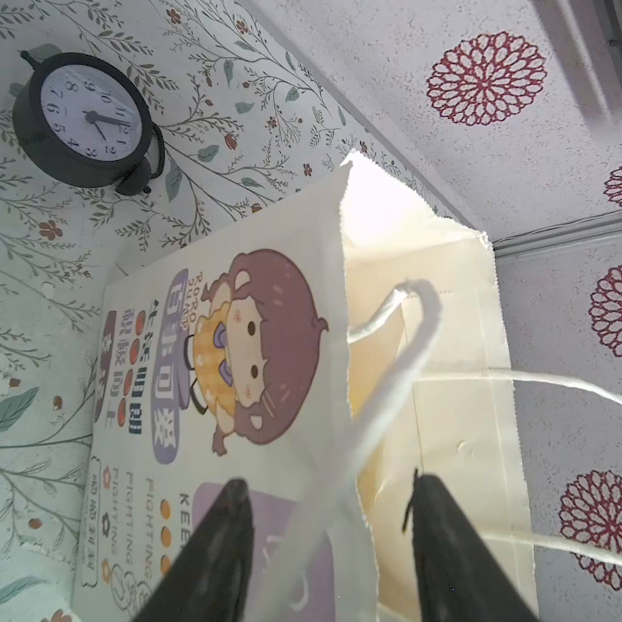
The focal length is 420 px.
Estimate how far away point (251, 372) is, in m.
0.174
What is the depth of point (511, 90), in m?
0.643
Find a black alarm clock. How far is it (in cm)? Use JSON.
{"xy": [86, 130], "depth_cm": 32.0}
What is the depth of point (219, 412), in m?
0.187
